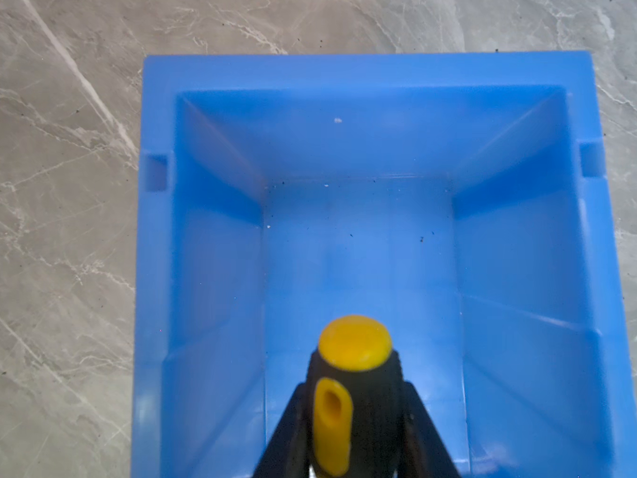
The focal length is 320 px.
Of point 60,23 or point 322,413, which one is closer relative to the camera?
point 322,413

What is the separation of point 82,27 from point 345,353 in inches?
11.08

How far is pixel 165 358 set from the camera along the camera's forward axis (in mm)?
103

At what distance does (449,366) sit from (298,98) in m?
0.176

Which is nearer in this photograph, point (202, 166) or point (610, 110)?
point (202, 166)

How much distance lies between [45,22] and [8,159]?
0.091 metres

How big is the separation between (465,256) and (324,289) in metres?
0.091

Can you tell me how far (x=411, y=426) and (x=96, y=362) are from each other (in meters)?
0.219

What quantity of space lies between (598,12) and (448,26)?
117 mm

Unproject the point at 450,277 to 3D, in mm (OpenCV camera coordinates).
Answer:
(87, 24, 200)

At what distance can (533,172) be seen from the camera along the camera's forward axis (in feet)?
0.377

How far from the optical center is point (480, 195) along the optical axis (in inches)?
6.33

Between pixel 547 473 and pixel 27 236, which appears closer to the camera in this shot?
pixel 547 473

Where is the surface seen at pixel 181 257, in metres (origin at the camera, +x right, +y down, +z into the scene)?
(-0.043, 0.005, 0.110)

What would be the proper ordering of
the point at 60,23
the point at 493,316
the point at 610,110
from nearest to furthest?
the point at 493,316 < the point at 610,110 < the point at 60,23

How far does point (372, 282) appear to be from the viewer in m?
0.204

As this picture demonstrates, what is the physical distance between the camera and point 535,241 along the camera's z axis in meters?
0.117

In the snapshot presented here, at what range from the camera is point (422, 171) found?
7.74 inches

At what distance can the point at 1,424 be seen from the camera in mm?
223

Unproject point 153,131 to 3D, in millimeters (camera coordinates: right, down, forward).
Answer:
(-52, -32, 107)

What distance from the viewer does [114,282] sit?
0.728ft

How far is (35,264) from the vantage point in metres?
0.227

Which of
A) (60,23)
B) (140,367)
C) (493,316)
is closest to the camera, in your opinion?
(140,367)
